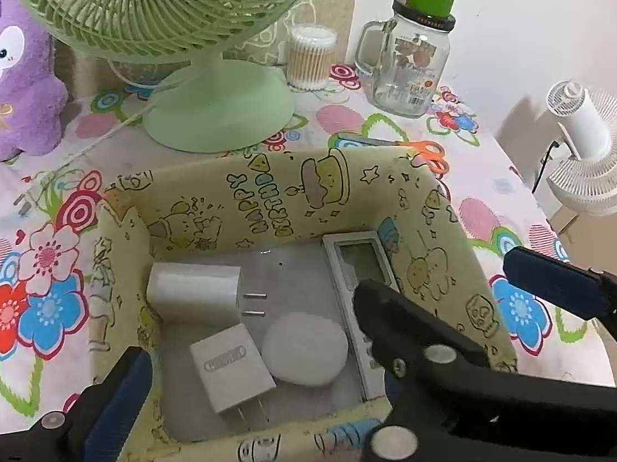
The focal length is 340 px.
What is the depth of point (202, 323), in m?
0.22
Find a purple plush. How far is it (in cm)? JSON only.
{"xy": [10, 78], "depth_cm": 25.0}
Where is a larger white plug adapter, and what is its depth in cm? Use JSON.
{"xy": [193, 291], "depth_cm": 19.6}
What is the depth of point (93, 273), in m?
0.15
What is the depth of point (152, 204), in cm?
19.6
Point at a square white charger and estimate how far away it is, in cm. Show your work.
Location: (232, 374)
Edges: (200, 381), (260, 354)
Size in the image = sqrt((260 - 200)**2 + (381 - 354)**2) = 66 px
Actual size ~ 3.9 cm
Depth = focal length * actual size / size in the image = 340 * 3.9 / 66 = 20.1 cm
